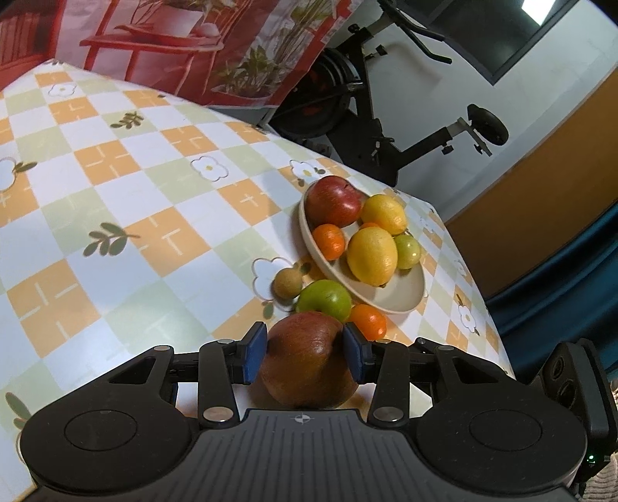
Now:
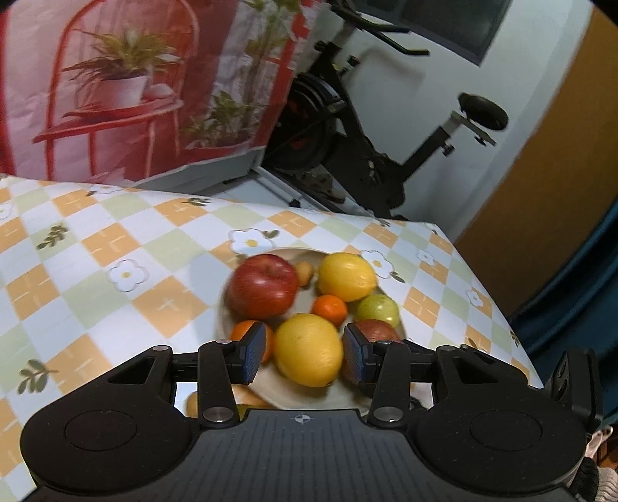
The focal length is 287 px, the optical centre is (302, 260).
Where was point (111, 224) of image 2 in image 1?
[187, 125]
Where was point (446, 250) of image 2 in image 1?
[440, 226]
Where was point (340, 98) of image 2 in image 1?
[360, 79]
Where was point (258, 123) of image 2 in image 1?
[279, 83]
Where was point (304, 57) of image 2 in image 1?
[337, 35]
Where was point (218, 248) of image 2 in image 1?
[283, 169]
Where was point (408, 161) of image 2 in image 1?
[407, 150]
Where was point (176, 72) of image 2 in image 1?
[228, 17]
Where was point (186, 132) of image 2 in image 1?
[217, 75]
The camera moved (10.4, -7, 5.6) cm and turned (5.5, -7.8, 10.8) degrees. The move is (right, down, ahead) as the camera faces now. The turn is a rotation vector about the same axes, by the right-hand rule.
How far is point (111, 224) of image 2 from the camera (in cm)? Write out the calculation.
Same point in image 1: (187, 125)
Lens distortion: too large to triangulate
Depth by eye ≈ 28.7 cm
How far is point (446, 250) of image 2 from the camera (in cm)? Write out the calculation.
Same point in image 1: (440, 226)
Lens distortion: too large to triangulate
Depth by eye ≈ 52.0 cm
